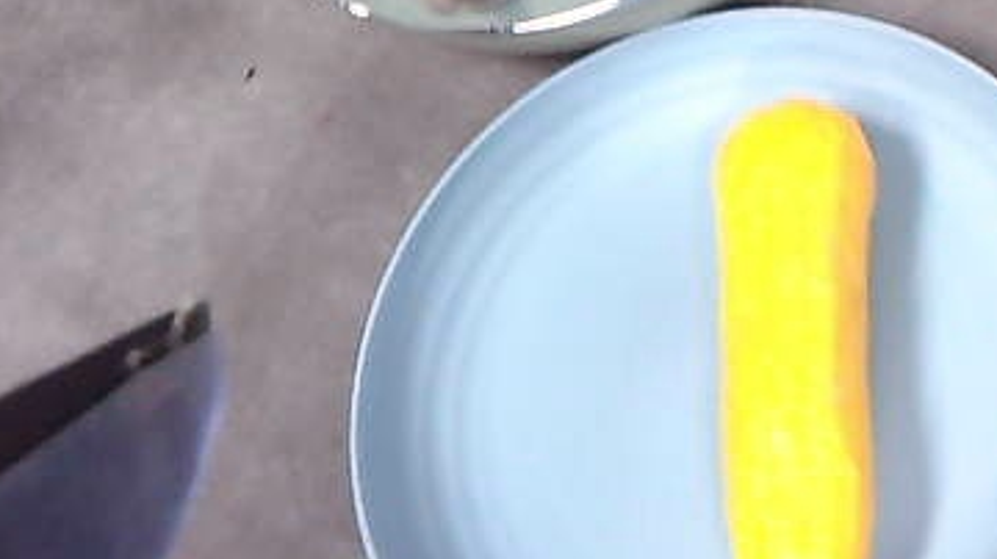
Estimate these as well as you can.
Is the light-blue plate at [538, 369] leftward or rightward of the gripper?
My answer: left.

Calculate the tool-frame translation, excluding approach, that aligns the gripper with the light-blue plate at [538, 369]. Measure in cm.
It's 3.4 centimeters to the left and 12.4 centimeters down.

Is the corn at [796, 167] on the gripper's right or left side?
My answer: right.

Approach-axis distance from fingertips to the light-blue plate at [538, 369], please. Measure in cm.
Something like 18.1 centimeters.

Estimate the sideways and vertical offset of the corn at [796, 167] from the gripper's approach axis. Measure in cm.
To line the gripper up with the corn at [796, 167] in its own frame, it should move 3.4 centimeters to the right and 5.6 centimeters down.

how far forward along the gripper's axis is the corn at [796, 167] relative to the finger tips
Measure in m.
About 0.167 meters, forward only.

